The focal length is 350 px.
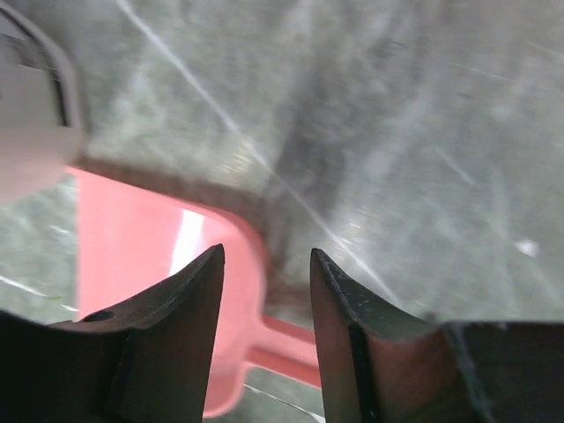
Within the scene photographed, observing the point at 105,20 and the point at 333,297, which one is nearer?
the point at 333,297

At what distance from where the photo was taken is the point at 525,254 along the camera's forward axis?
0.201 metres

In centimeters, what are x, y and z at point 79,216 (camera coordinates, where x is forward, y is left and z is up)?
(21.3, 12.5, -0.2)

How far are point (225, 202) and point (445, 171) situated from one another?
4.96 inches

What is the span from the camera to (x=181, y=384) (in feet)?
0.285

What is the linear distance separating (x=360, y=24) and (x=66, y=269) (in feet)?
0.757

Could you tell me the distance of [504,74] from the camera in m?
0.174

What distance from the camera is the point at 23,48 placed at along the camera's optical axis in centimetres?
15.3

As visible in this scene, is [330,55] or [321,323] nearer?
[321,323]

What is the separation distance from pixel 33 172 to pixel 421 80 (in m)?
0.202

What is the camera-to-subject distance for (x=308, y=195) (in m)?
0.199

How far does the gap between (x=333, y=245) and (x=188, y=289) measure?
12.6cm

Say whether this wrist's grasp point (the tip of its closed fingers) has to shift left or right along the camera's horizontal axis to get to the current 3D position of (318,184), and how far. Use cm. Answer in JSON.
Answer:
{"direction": "right", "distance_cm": 2.7}

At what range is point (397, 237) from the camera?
20.3cm

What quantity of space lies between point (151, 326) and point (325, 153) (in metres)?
0.146

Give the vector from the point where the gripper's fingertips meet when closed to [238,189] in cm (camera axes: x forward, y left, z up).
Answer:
(5.2, 1.9, 3.2)

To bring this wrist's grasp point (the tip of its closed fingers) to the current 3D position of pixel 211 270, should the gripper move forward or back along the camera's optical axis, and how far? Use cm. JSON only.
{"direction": "back", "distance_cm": 3.0}

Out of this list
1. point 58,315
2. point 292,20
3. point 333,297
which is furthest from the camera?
point 58,315

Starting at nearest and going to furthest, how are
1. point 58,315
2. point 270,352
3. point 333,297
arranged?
1. point 333,297
2. point 270,352
3. point 58,315

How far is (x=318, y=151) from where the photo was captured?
192 mm

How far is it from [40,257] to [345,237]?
0.198m

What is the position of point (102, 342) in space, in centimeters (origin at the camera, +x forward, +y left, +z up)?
(4.7, 2.4, -1.8)

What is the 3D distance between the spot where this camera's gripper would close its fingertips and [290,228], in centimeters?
5.9

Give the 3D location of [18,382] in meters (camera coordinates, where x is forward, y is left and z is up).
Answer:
(0.037, 0.028, -0.018)

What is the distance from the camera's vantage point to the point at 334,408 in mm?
84

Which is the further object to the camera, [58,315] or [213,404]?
[58,315]

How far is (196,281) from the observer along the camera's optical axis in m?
0.102
